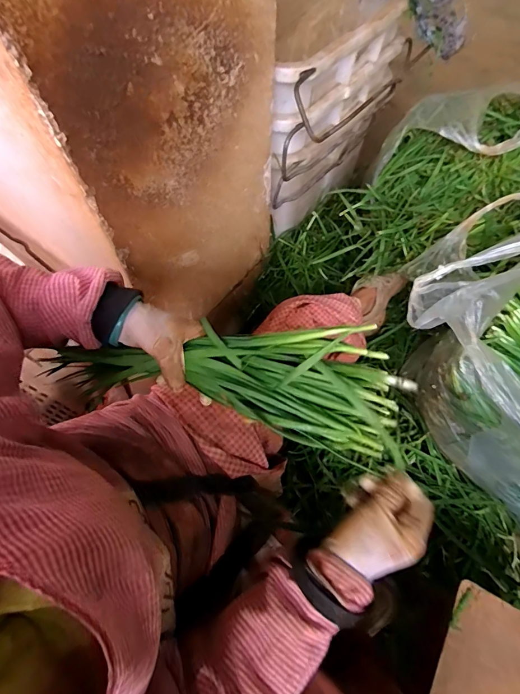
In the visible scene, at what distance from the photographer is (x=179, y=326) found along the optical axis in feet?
1.291

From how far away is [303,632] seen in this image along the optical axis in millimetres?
300

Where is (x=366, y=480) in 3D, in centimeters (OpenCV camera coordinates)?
(10.6, 13.2, 36.2)

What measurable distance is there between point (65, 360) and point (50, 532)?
0.802 feet

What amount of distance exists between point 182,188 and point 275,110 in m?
0.276

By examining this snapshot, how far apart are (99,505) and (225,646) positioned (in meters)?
0.171

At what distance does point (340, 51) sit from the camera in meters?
0.604

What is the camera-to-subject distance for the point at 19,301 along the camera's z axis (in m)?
0.350

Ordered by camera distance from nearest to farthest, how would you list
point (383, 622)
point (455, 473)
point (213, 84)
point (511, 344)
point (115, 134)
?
1. point (115, 134)
2. point (213, 84)
3. point (511, 344)
4. point (383, 622)
5. point (455, 473)

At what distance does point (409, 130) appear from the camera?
780 millimetres

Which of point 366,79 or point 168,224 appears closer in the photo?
point 168,224

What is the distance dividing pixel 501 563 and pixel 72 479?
2.575 ft

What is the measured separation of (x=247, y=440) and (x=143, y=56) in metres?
0.484

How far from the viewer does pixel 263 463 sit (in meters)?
0.564

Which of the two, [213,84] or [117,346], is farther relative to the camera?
[213,84]

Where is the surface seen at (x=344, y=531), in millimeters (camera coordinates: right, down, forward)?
(77, 167, 330)

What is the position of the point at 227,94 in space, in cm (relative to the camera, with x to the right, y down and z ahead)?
(-4.4, -34.9, 50.2)

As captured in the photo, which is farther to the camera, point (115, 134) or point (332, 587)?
point (115, 134)

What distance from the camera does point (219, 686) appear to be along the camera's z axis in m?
0.285

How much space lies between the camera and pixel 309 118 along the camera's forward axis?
2.175ft

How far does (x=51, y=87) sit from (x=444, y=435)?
0.720 m

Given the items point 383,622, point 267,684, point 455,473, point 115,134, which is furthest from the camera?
point 455,473

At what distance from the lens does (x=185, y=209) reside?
553 millimetres
